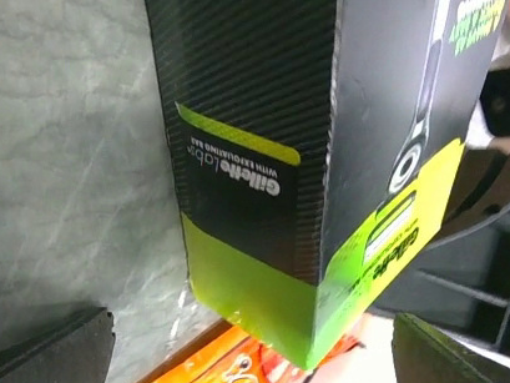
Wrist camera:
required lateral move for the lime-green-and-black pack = right
